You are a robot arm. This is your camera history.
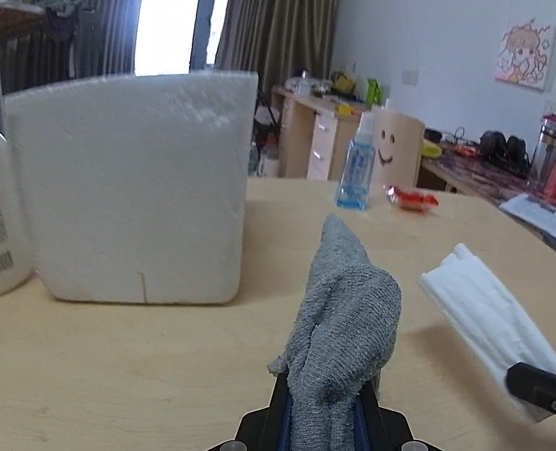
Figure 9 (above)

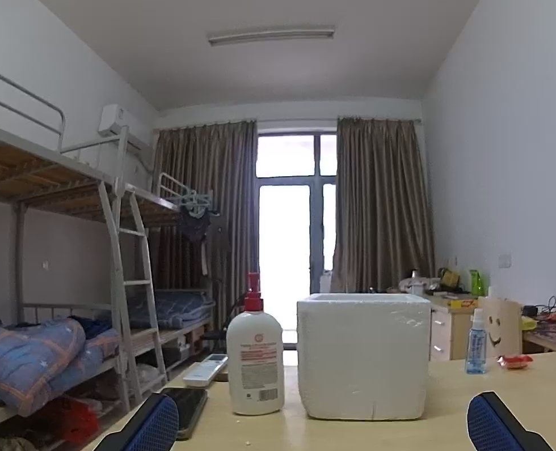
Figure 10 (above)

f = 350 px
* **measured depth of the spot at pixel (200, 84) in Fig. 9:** 18 centimetres
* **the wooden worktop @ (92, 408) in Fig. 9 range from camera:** 16 centimetres
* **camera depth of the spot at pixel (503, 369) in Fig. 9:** 15 centimetres
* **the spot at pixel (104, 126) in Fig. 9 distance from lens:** 19 centimetres
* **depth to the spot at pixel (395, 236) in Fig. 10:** 378 centimetres
